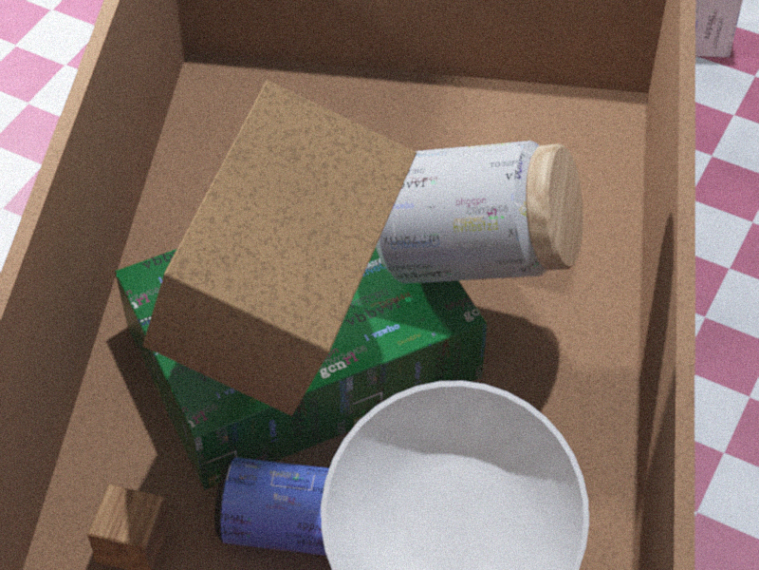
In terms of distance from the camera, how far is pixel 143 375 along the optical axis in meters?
1.012

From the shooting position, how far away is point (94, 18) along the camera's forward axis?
1246 mm

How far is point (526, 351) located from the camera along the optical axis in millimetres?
1024

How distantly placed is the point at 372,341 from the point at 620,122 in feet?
1.091

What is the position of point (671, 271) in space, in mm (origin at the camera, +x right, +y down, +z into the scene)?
(175, -8, 884)

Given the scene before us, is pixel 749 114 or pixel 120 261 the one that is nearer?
pixel 120 261

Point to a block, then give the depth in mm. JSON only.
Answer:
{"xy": [129, 528], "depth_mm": 896}

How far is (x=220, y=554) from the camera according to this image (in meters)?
0.926

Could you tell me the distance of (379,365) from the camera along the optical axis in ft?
3.084

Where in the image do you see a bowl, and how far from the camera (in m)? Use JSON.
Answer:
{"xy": [454, 486], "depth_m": 0.882}

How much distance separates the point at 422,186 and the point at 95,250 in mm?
243

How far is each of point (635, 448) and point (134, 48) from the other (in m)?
0.450

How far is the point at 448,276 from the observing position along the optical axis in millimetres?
936

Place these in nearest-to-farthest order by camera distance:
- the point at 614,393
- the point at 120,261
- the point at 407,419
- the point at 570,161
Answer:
the point at 407,419 < the point at 570,161 < the point at 614,393 < the point at 120,261

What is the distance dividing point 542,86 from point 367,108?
143 mm

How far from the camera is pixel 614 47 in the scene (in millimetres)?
1150

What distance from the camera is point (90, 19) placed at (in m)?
1.246

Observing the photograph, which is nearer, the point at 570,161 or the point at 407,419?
the point at 407,419

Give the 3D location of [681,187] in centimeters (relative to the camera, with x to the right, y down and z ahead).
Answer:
(18.4, -5.9, 89.4)
